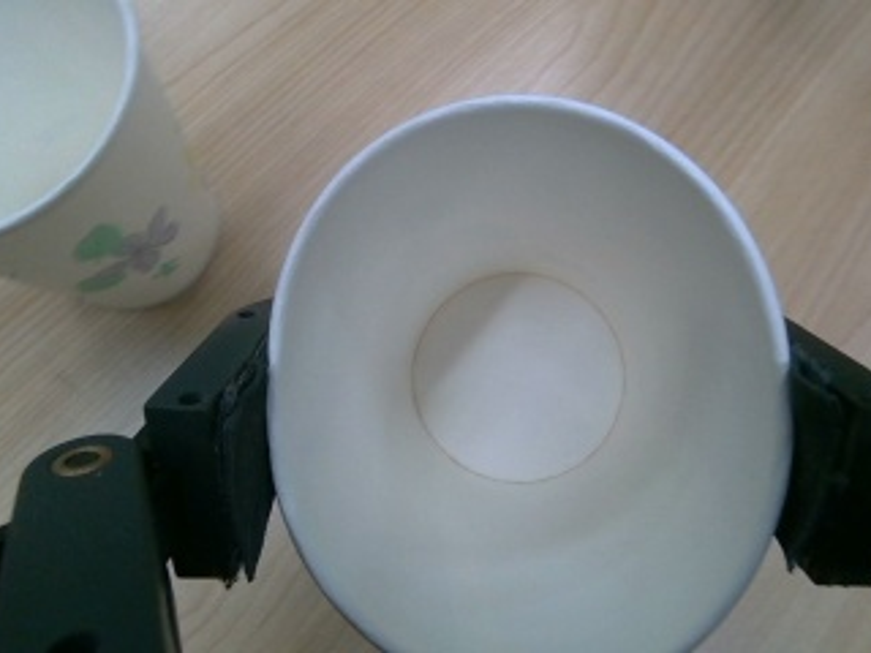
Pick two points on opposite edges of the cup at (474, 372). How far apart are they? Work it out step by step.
True size: about 7.0 cm
Endpoints: (270, 372), (785, 372)
Size in the image = 785 - 270 = 515 px
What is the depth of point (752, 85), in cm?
20.7
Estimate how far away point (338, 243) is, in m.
0.089
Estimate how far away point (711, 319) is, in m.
0.090
